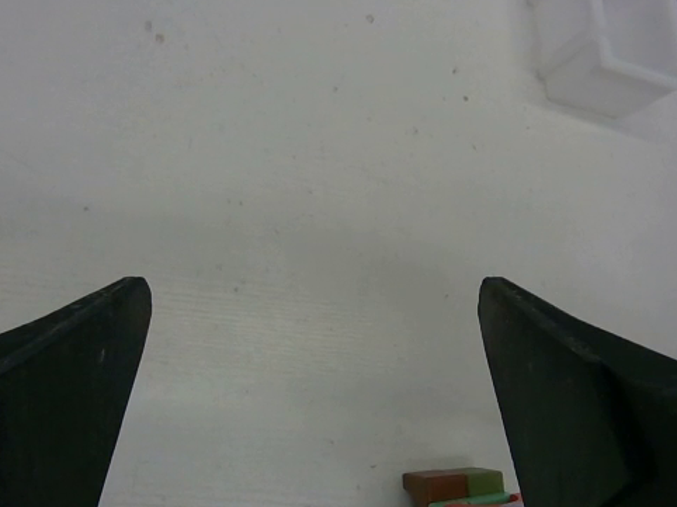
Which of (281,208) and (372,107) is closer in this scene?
(281,208)

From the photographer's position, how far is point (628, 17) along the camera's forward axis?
0.549m

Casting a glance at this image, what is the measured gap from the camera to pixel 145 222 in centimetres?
33.5

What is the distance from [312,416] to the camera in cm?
35.1

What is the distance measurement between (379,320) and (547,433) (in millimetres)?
288

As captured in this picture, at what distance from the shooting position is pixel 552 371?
0.308 ft

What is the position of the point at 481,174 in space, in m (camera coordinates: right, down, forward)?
(0.121, -0.067, 0.463)

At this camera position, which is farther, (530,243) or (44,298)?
(530,243)

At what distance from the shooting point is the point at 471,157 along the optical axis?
18.25 inches

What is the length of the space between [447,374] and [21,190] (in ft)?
0.988

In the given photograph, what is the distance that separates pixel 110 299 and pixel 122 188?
213 mm

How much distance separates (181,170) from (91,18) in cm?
11.8

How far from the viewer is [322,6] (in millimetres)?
436

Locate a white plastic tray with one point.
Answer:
[604,24]

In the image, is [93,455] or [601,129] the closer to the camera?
[93,455]

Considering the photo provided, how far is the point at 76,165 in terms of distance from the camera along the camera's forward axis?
1.070 ft

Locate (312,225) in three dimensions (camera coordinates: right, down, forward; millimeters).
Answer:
(-18, -20, 384)

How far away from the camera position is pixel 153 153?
1.142 ft
